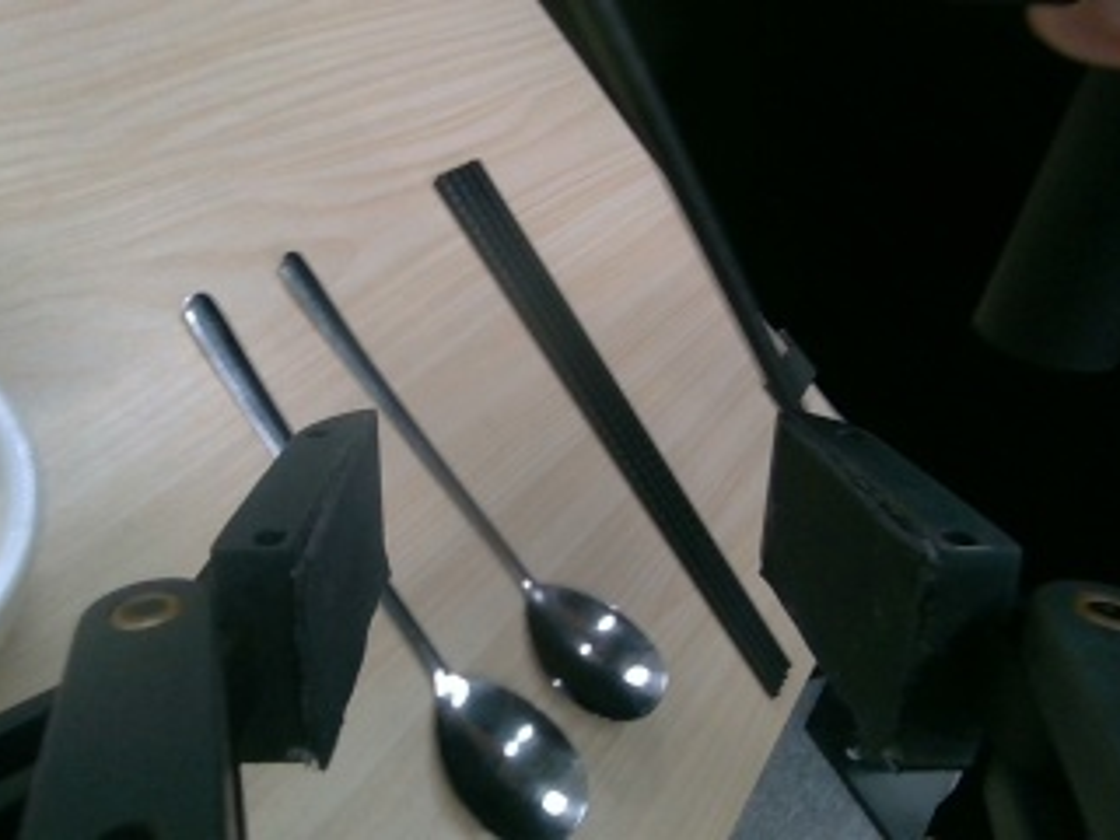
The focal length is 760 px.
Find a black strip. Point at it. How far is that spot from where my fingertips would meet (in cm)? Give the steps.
Where the fingertips would meet: at (565, 471), depth ≈ 11.4 cm
Black strip: at (467, 187), depth ≈ 30.0 cm
Ahead = object depth - fingertip depth = 30.0 - 11.4 = 18.6 cm
Right of the fingertips ≈ -2.3 cm
Down from the fingertips ≈ -10.0 cm
Straight-line distance = sqrt(ahead^2 + right^2 + down^2) = sqrt(18.6^2 + (-2.3)^2 + (-10.0)^2) = 21.2 cm
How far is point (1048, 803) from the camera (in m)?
0.06
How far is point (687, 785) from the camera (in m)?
0.26
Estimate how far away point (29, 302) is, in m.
0.20
